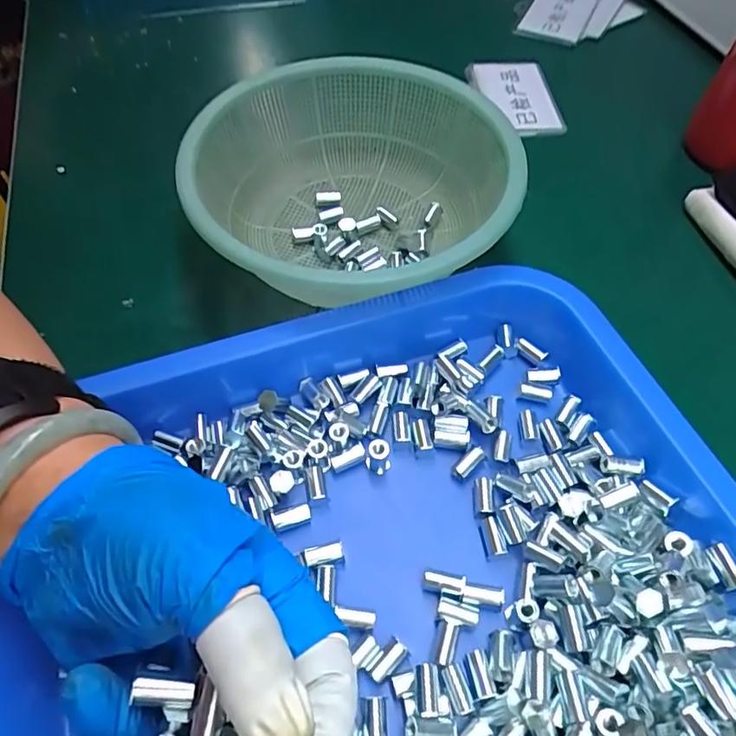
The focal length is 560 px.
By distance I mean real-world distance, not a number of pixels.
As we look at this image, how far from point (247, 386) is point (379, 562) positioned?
4.14 inches

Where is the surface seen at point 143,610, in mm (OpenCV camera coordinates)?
(-57, 62, 142)

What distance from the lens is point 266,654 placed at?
136mm

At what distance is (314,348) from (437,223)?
0.139 metres

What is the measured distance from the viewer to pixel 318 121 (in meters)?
0.414

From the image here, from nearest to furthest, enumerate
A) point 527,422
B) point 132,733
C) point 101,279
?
point 132,733 → point 527,422 → point 101,279

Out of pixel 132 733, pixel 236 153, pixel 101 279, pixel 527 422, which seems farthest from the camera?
pixel 101 279

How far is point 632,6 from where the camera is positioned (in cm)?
54.1

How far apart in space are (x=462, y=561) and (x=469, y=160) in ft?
0.825

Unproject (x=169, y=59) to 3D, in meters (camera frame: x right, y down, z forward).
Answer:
(-0.163, -0.254, 0.458)

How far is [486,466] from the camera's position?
0.265 meters

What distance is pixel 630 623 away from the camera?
0.215m

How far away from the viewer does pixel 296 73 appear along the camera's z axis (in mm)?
351

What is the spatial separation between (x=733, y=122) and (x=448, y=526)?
0.319 metres

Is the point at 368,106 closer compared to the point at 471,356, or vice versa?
the point at 471,356

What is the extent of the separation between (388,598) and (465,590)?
32 millimetres

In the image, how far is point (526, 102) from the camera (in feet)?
1.469

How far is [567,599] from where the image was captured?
218 millimetres

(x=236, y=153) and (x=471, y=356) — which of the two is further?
(x=236, y=153)

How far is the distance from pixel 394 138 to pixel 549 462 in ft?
0.812

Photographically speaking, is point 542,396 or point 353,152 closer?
point 542,396

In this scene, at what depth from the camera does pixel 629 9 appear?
53.7 cm

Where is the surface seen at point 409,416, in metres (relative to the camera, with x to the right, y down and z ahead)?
(0.021, 0.024, 0.276)
